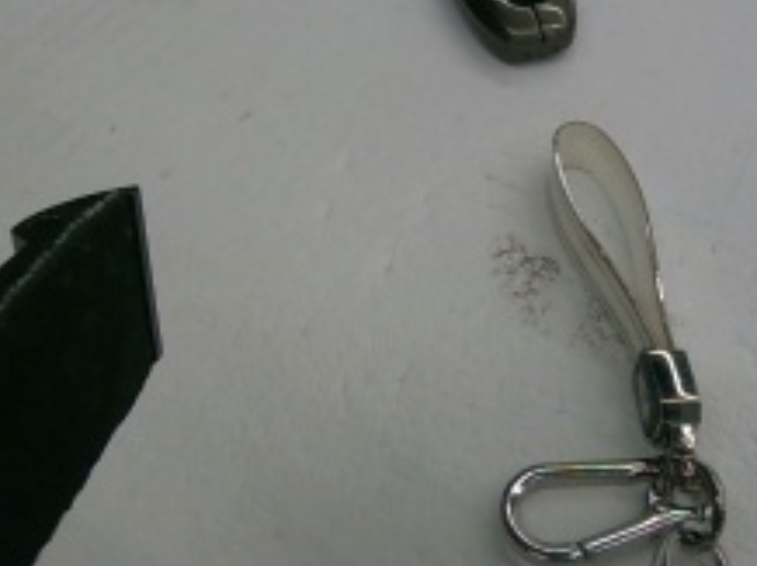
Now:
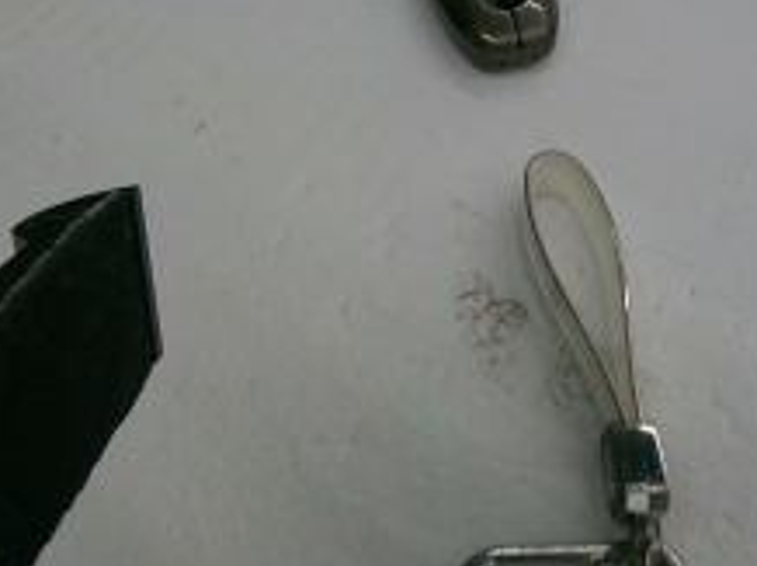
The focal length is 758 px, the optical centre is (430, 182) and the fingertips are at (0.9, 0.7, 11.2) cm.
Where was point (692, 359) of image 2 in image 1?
[715, 304]
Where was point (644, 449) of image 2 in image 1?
[676, 367]
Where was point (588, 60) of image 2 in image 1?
[605, 52]
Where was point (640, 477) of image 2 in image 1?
[673, 393]
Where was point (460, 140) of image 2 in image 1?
[489, 122]
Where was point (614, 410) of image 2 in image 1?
[647, 342]
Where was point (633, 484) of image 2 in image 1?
[667, 400]
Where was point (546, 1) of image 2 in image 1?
[564, 2]
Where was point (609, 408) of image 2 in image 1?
[642, 341]
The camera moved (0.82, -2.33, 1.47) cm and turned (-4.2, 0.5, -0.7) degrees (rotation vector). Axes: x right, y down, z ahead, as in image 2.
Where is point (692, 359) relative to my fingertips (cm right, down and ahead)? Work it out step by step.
Match in image 1: (715, 304)
Lens distortion: small
Without the rotation = (715, 304) rotated by (4.2, -0.5, 0.7) degrees = (704, 251)
Disparity in y = 251 − 359 = -108 px
Pixels from centre = 251 − 182 = 69 px
Depth = (focal length × move down − pixels from centre × move ahead) ÷ disparity = (758 × (-2.33) − 69 × 1.47) ÷ (-108) = (-1766.14 − 101.43) ÷ (-108) = -1867.57 ÷ (-108) = 17.3 cm
Right of the camera = (x − centre x) × depth ÷ focal length = (692 − 430) × 17.3 ÷ 758 = 6.0 cm
Down from the camera = (y − centre y) × depth ÷ focal length = (359 − 182) × 17.3 ÷ 758 = 4.0 cm
From the fingertips = (right, down, depth) − fingertips = (6.0, 4.0, 17.3) − (0.9, 0.7, 11.2) = (5.1, 3.3, 6.1) cm
Between the fingers? no
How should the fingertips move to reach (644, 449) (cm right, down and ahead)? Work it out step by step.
Match in image 1: (676, 367)
Lens distortion: small
Without the rotation = (676, 367) rotated by (4.2, -0.5, 0.7) degrees = (663, 312)
Disparity in y = 312 − 449 = -137 px
Pixels from centre = 312 − 182 = 130 px
Depth = (focal length × move down − pixels from centre × move ahead) ÷ disparity = (758 × (-2.33) − 130 × 1.47) ÷ (-137) = (-1766.14 − 191.1) ÷ (-137) = -1957.24 ÷ (-137) = 14.3 cm
Right of the camera = (x − centre x) × depth ÷ focal length = (644 − 430) × 14.3 ÷ 758 = 4.0 cm
Down from the camera = (y − centre y) × depth ÷ focal length = (449 − 182) × 14.3 ÷ 758 = 5.0 cm
From the fingertips = (right, down, depth) − fingertips = (4.0, 5.0, 14.3) − (0.9, 0.7, 11.2) = (3.1, 4.3, 3.1) cm
Between the fingers? no
